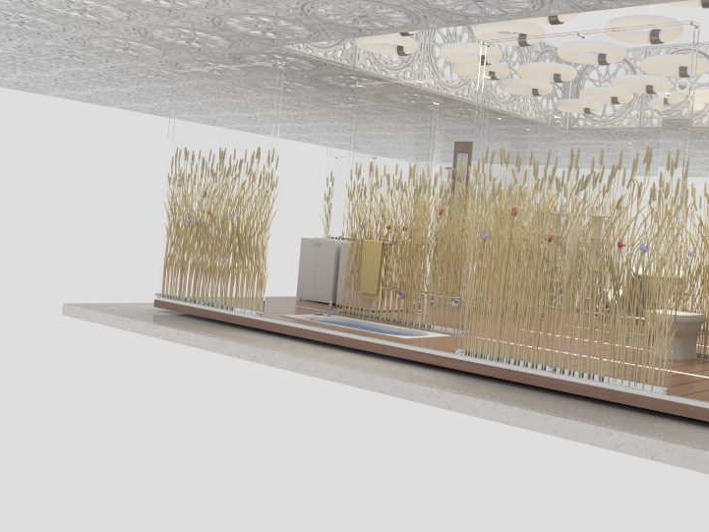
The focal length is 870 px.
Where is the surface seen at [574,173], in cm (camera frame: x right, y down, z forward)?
(166, -70, 650)

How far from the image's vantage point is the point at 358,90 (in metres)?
9.76

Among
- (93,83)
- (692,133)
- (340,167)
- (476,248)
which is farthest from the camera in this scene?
(93,83)

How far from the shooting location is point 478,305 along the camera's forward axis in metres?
7.07

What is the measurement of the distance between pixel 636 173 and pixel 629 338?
3.88 feet

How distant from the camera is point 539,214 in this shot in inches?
264

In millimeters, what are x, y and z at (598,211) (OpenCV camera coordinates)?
(1799, -399, 6359)

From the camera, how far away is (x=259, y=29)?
8.31m

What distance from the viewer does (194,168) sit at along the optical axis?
382 inches

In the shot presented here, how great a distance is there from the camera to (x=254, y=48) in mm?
9249

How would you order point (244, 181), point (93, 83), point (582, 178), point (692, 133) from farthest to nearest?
point (93, 83) → point (244, 181) → point (692, 133) → point (582, 178)

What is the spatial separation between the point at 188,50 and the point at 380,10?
128 inches

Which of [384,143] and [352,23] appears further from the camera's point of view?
[384,143]

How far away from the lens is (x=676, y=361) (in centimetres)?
797

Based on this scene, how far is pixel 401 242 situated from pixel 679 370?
316 centimetres

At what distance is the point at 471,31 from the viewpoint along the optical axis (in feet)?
37.9

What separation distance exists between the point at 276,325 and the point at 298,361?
1287mm

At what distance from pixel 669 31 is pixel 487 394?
2.91 meters

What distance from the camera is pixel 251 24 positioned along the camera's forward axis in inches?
318

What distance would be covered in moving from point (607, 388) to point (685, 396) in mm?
552

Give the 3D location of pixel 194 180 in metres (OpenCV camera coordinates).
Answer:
(-1.77, -0.95, 9.70)

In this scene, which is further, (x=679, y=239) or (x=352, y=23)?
(x=352, y=23)
